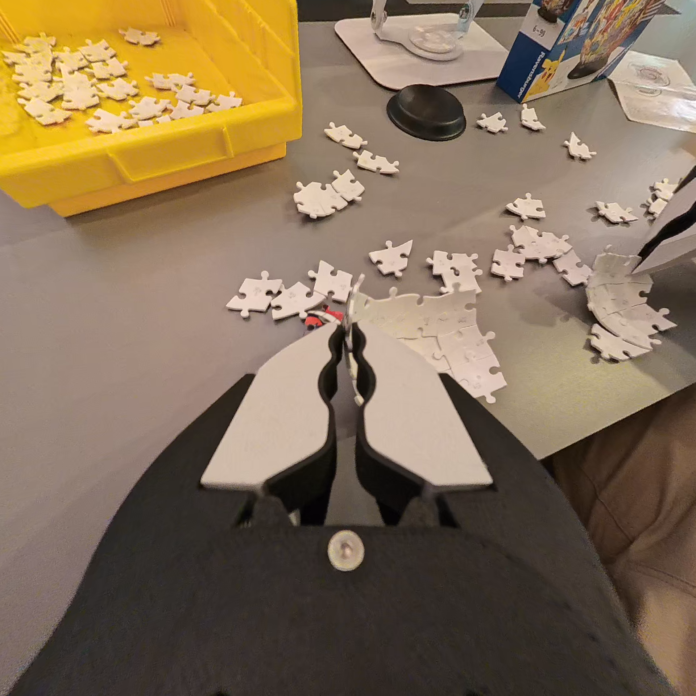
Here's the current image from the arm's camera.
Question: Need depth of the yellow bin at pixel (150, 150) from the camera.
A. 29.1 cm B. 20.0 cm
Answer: B. 20.0 cm

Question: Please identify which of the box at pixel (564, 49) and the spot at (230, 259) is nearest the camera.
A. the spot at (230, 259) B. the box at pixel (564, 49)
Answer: A. the spot at (230, 259)

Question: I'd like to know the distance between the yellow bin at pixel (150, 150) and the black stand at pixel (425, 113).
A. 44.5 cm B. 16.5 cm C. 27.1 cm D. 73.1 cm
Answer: C. 27.1 cm

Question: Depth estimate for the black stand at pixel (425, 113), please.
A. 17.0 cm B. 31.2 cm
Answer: B. 31.2 cm

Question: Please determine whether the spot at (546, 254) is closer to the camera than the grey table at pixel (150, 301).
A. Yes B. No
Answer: B. No

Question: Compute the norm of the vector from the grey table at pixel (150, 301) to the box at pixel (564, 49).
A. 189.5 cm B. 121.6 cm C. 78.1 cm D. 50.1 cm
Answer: D. 50.1 cm

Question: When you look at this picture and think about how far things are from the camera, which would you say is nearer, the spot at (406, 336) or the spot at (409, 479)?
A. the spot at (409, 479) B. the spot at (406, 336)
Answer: A. the spot at (409, 479)

